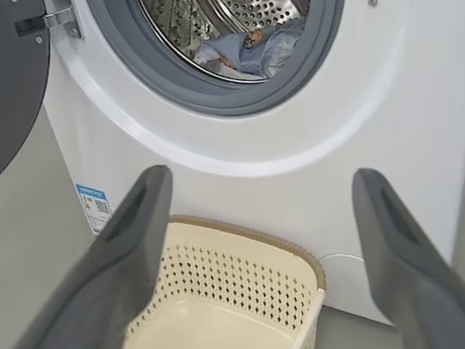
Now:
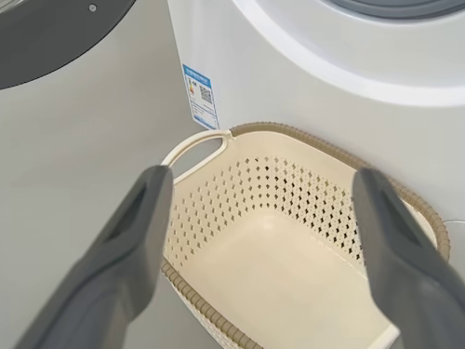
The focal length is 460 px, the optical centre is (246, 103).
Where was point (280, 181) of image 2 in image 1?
[184, 265]
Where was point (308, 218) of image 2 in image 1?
[215, 292]
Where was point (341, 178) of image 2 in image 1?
[235, 246]
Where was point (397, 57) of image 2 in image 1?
[252, 141]
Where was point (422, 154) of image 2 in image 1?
[288, 211]
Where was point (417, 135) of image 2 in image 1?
[280, 197]
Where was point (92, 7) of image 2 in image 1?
out of view
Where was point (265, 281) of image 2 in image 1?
out of view
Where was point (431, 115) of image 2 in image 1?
[285, 179]
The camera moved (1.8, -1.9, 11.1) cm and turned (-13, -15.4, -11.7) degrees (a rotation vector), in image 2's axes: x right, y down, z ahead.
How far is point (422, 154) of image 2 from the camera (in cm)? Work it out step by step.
Match in image 1: (288, 211)
Lens distortion: small
Corrected for the turn = (288, 211) rotated by (13, 15.4, 11.7) degrees = (402, 127)
Parallax in y = 127 − 154 = -27 px
Pixels from centre = 127 − 103 = 24 px
Depth = (focal length × move down − pixels from centre × move ahead) ÷ parallax = (460 × (-1.9) − 24 × 11.1) ÷ (-27) = (-874 − 266.4) ÷ (-27) = -1140.4 ÷ (-27) = 42.2 cm
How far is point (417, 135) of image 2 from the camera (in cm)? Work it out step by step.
Match in image 1: (280, 197)
Lens distortion: small
Corrected for the turn = (280, 197) rotated by (13, 15.4, 11.7) degrees = (397, 112)
Parallax in y = 112 − 135 = -23 px
Pixels from centre = 112 − 103 = 9 px
Depth = (focal length × move down − pixels from centre × move ahead) ÷ parallax = (460 × (-1.9) − 9 × 11.1) ÷ (-23) = (-874 − 99.9) ÷ (-23) = -973.9 ÷ (-23) = 42.3 cm
